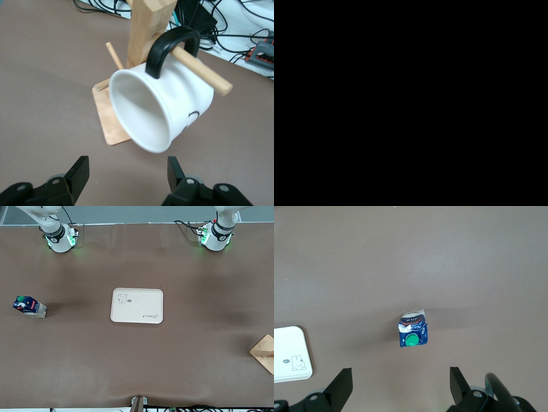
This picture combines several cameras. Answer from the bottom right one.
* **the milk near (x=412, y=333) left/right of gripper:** Right.
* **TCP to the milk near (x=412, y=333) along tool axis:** 25.2 centimetres.
